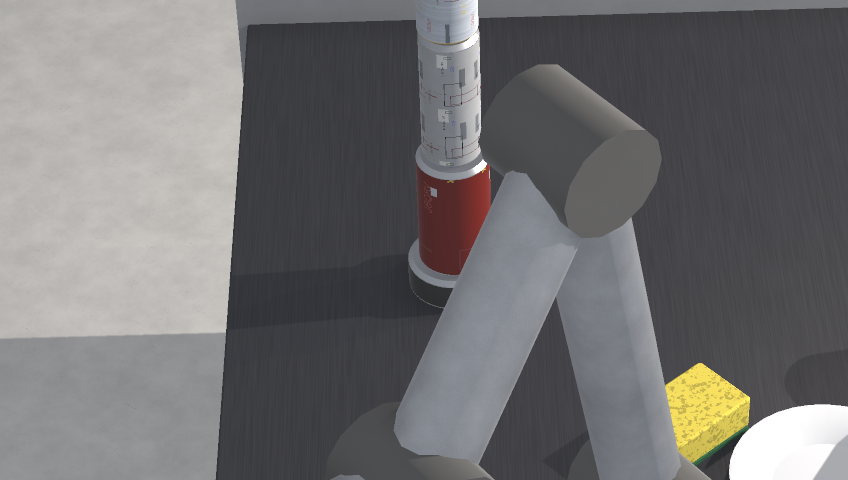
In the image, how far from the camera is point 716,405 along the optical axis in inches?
88.52

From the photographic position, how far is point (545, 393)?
232.2 centimetres

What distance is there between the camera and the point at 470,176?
2.311 meters

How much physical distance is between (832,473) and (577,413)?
228 millimetres

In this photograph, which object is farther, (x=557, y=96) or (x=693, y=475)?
(x=693, y=475)

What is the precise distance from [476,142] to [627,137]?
57.4cm

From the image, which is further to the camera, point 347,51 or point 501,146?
point 347,51

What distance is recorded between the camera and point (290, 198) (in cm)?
253.2

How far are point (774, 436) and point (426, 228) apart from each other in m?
0.363

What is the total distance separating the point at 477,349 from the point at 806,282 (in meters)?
0.735

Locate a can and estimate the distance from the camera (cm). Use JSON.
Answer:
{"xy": [450, 101], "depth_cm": 226.0}

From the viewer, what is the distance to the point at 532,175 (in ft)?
5.758

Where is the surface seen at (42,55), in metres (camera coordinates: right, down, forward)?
(-0.571, -0.276, 3.934)

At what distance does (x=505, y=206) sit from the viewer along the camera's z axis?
1.765m

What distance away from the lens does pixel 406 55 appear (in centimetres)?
269.7

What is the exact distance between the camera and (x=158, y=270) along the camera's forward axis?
11.691 ft

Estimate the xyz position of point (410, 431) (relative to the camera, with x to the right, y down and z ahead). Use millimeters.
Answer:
(-9, 129, 1766)

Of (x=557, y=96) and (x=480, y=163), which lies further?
(x=480, y=163)
